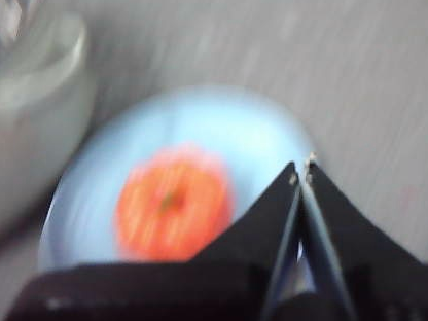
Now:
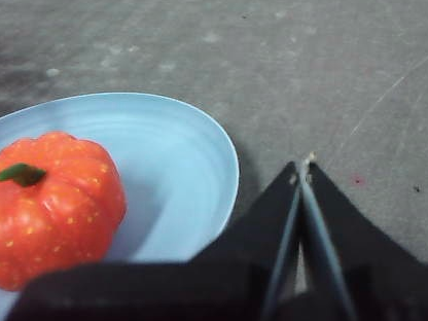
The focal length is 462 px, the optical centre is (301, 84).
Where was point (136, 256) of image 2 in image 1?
hidden
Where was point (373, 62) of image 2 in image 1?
out of view
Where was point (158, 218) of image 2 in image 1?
hidden
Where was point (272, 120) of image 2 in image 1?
[344, 121]
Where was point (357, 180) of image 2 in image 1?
[413, 185]
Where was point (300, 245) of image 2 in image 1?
on the gripper
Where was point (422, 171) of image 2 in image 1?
out of view
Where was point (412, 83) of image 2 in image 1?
out of view
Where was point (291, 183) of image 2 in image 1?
on the gripper
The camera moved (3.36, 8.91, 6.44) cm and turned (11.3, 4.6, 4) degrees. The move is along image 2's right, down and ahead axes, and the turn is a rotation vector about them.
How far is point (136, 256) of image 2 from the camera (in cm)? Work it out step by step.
Match in image 1: hidden, so can't triangulate
Estimated depth ~ 25.2 cm
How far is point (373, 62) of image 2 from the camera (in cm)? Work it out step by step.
Match in image 1: out of view, so can't triangulate
Estimated depth ~ 42.5 cm
